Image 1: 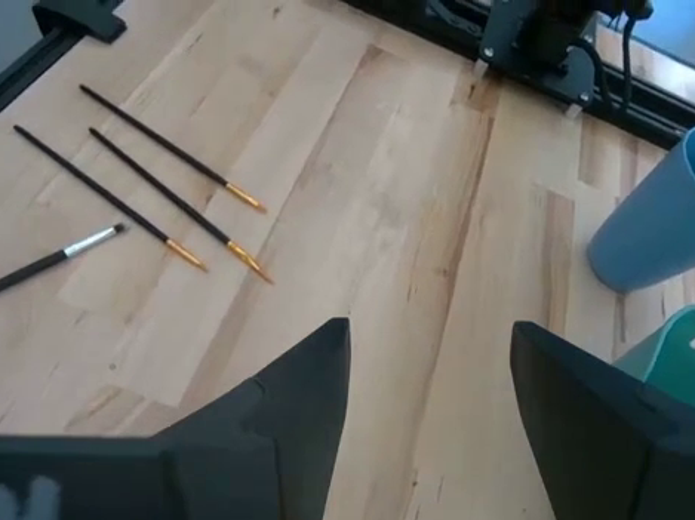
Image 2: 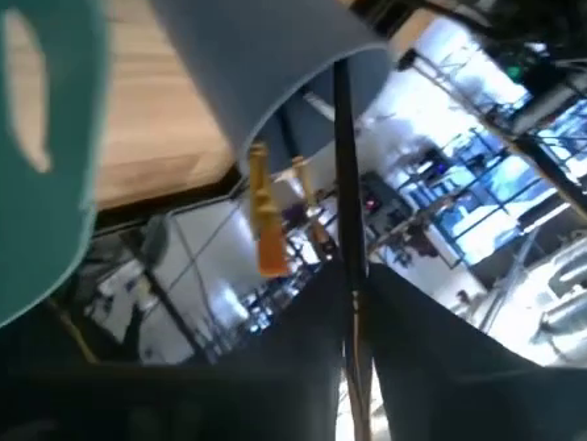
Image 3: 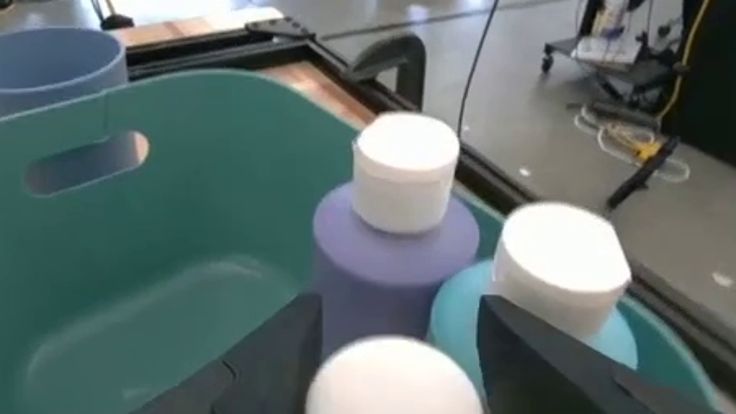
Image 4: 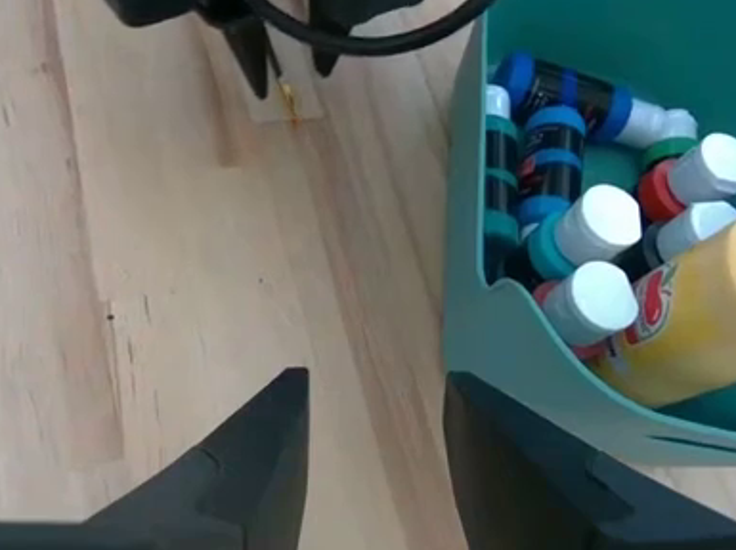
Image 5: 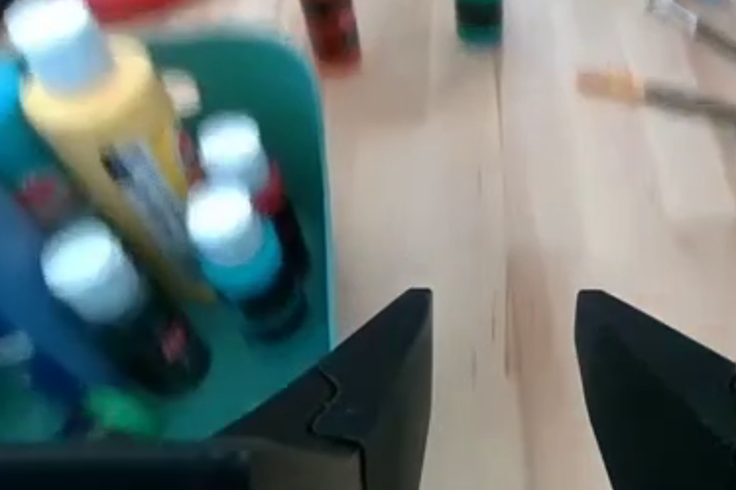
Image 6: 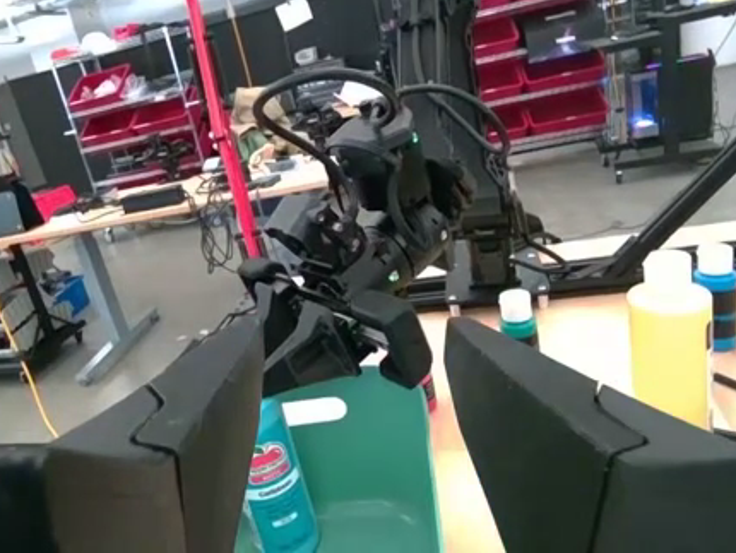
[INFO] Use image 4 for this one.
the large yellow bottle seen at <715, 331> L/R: right
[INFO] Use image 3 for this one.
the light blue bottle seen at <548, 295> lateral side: right
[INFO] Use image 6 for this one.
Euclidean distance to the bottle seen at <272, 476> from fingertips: 0.295m
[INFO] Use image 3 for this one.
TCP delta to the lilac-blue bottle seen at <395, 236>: left: 0.000m; up: 0.005m; forward: 0.041m
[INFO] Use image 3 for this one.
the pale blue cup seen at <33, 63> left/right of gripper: left
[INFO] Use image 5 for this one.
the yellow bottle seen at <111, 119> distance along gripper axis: 0.131m
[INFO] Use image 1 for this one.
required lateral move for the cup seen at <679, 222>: right
